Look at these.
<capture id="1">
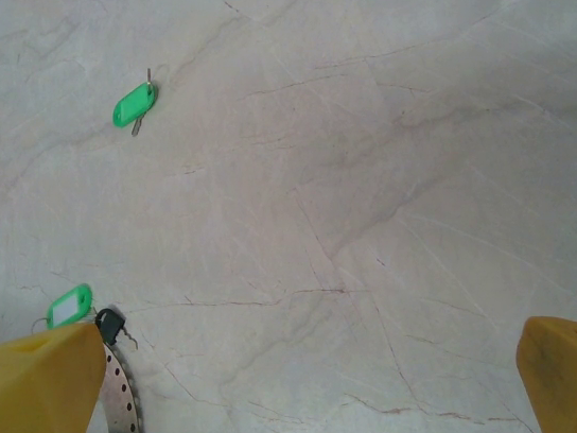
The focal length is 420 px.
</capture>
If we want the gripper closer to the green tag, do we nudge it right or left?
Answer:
left
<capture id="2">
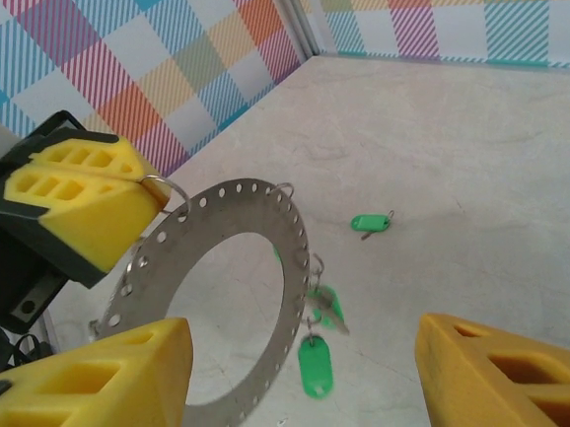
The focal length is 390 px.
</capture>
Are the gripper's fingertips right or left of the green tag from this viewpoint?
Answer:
left
